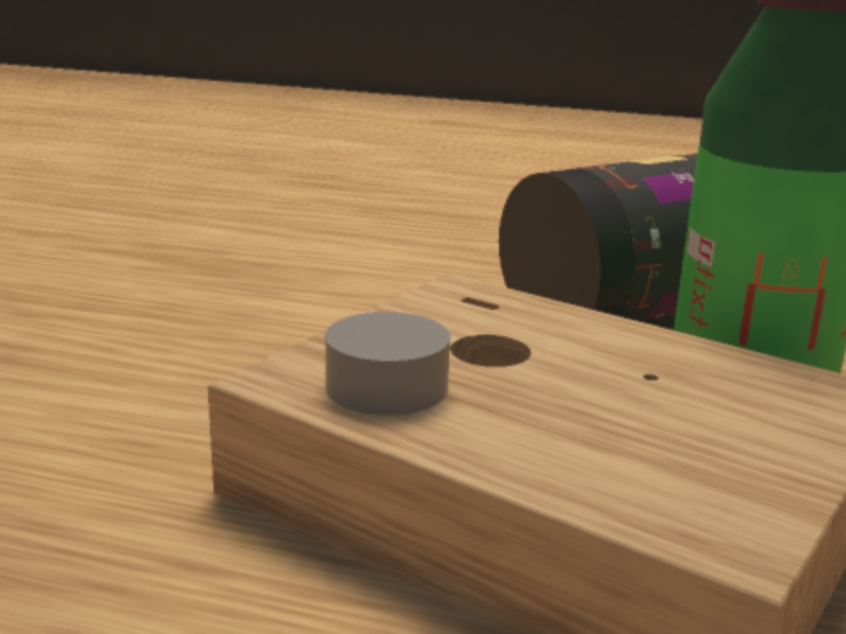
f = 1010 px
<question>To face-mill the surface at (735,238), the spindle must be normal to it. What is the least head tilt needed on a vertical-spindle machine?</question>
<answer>90 degrees</answer>
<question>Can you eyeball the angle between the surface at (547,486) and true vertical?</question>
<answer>90 degrees</answer>
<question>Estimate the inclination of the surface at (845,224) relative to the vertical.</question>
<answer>0 degrees</answer>
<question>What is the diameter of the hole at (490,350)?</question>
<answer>2.2 centimeters</answer>
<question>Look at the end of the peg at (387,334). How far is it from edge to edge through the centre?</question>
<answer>3.1 centimeters</answer>
